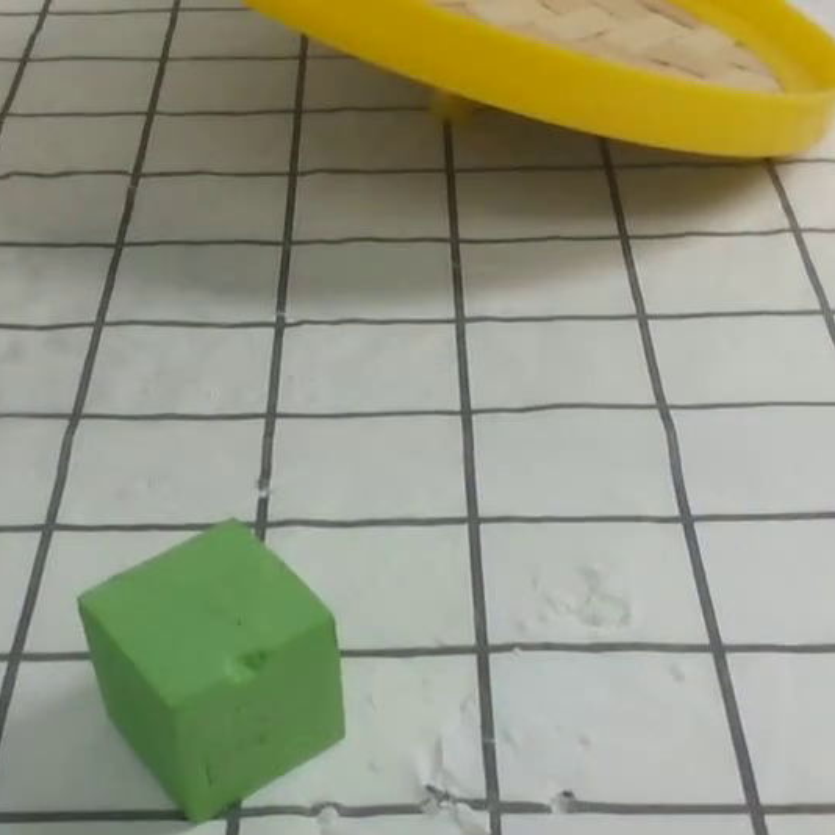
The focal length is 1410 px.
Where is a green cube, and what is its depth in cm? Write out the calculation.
Pixel: (205, 623)
Endpoints: (155, 557), (284, 772)
Span in pixels = sqrt((284 - 155)^2 + (772 - 557)^2) = 251 px
True span ≈ 4.7 cm
Distance from the camera = focal length * true span / span in pixels = 1410 * 4.7 / 251 = 26.4 cm
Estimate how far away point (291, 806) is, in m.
0.263
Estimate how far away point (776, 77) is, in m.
0.453
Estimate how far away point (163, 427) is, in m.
0.348
